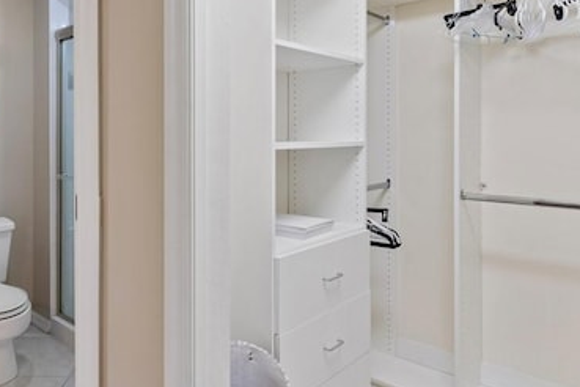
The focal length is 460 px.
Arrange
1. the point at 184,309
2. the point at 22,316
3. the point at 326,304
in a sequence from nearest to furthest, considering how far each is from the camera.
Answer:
the point at 184,309 < the point at 326,304 < the point at 22,316

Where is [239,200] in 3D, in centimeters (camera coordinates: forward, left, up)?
(172, 20, -2)

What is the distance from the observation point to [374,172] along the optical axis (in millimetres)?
2692

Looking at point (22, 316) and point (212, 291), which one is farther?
point (22, 316)

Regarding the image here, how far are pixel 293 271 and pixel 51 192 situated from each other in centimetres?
195

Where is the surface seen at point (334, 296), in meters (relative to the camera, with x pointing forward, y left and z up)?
(1.94, -0.16, -0.41)

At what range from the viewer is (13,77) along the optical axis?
276cm

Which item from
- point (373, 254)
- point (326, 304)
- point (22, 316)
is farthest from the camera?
point (373, 254)

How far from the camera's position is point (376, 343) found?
284cm

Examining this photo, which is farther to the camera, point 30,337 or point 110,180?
point 30,337

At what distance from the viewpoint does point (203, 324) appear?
915mm

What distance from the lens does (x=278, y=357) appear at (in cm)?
167

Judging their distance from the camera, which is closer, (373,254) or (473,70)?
(473,70)

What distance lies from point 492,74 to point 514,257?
90cm

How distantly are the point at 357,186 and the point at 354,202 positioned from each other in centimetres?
7

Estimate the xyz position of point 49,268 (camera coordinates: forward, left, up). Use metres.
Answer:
(2.90, 1.59, -0.49)

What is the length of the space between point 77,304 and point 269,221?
753 mm

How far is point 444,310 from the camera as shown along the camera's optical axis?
8.58 feet

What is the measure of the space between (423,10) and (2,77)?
8.55 feet

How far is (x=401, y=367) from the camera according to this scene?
266cm

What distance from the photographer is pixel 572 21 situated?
2099 millimetres

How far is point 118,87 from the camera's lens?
0.94 meters

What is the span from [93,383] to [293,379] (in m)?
0.86
